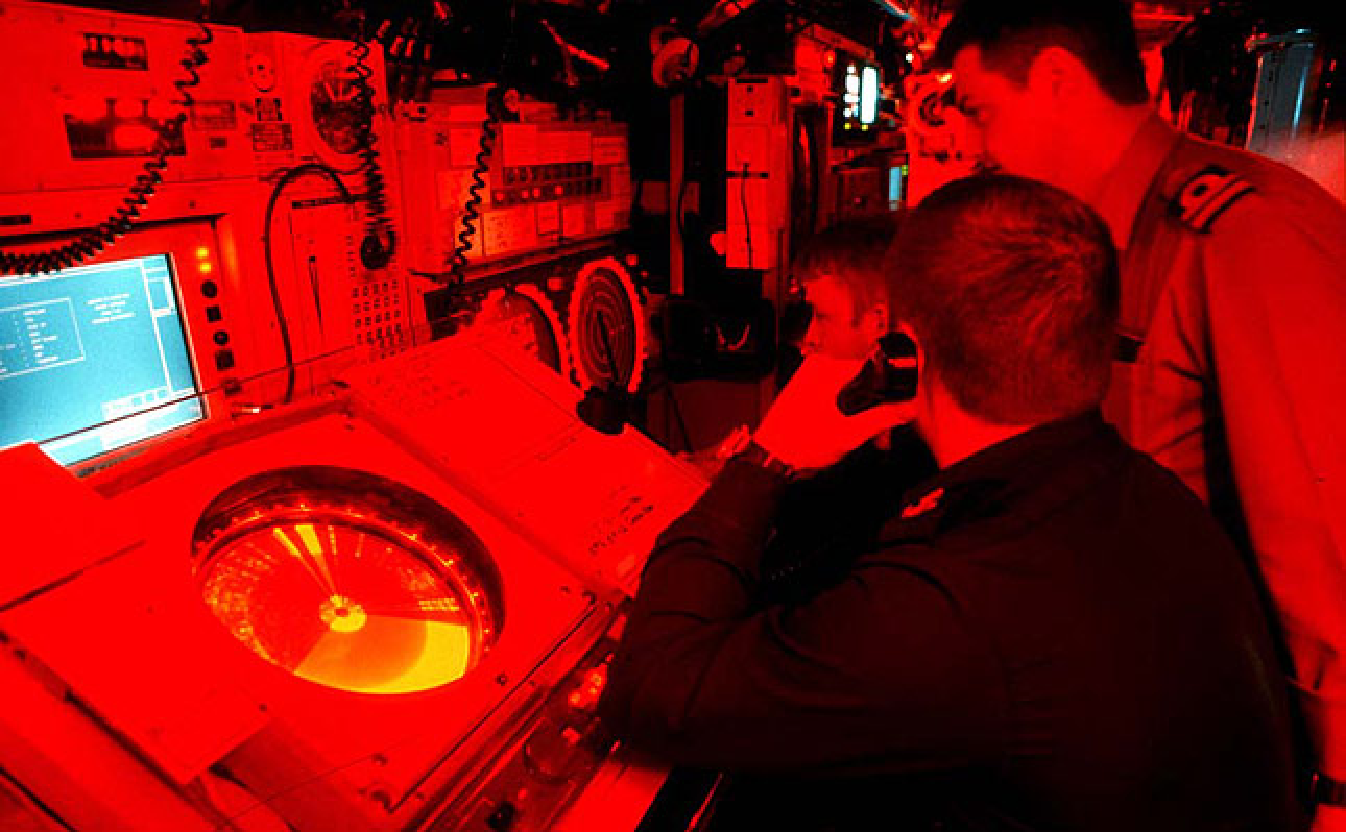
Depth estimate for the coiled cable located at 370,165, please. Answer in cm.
The depth is 147 cm.
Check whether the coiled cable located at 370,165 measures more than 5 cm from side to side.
No
